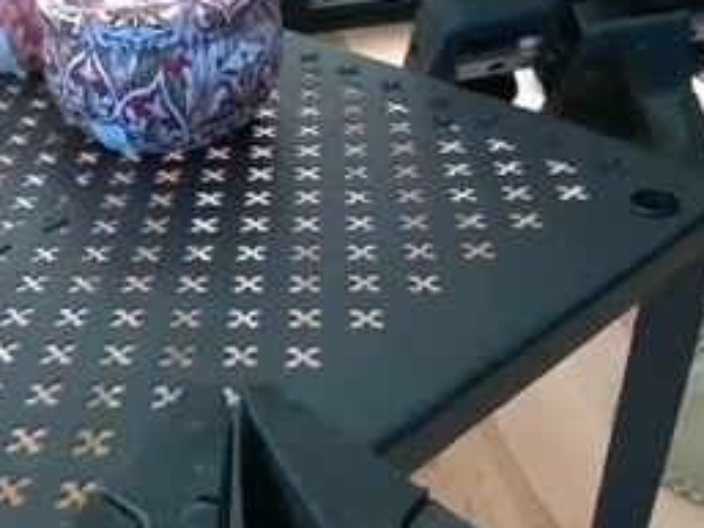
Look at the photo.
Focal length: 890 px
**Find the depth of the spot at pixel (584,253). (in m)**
0.194 metres

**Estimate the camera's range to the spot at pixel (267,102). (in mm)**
252 millimetres

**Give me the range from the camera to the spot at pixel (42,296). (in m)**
0.175 metres

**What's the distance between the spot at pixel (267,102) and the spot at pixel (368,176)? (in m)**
0.050 metres

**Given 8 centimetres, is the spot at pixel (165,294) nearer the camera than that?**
no

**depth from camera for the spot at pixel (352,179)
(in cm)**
21.8 centimetres

